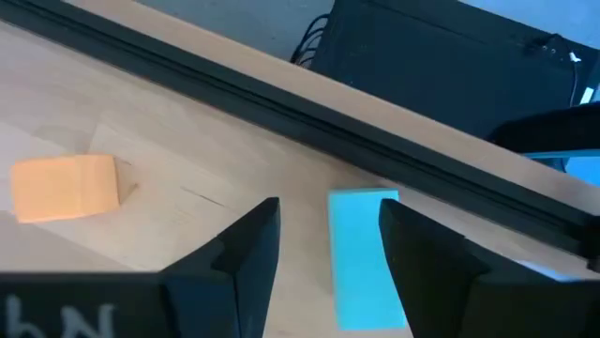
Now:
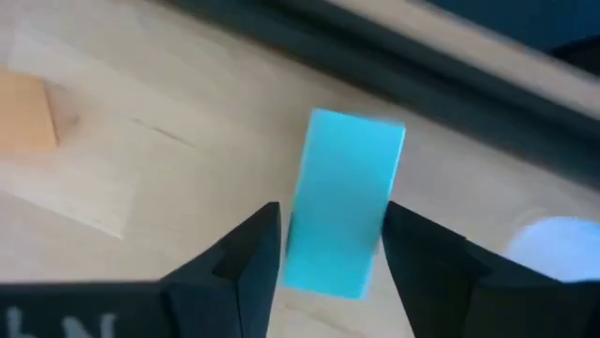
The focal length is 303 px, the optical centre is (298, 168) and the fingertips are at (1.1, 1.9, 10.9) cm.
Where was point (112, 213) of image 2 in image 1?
[157, 260]
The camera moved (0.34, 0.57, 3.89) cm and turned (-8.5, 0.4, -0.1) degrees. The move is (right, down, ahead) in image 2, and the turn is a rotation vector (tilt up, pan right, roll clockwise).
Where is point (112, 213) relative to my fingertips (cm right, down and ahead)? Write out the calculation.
Match in image 1: (157, 260)
Lens distortion: small
Corrected for the turn = (157, 260) rotated by (8.5, -0.4, 0.1) degrees = (159, 213)
Disparity in x = 159 − 112 = 47 px
Pixels from centre = 159 − 298 = -139 px
Depth = (focal length × move right − pixels from centre × move ahead) ÷ disparity = (303 × 0.34 − (-139) × 3.89) ÷ 47 = (103.02 − (-540.71)) ÷ 47 = 643.73 ÷ 47 = 13.7 cm
Right of the camera = (x − centre x) × depth ÷ focal length = (112 − 298) × 13.7 ÷ 303 = -8.4 cm
Down from the camera = (y − centre y) × depth ÷ focal length = (213 − 168) × 13.7 ÷ 303 = 2.0 cm
Offset = (right, down, depth) − fingertips = (-8.4, 2.0, 13.7) − (1.1, 1.9, 10.9) = (-9.5, 0.1, 2.8) cm
Would closing now pinch that exact spot? no
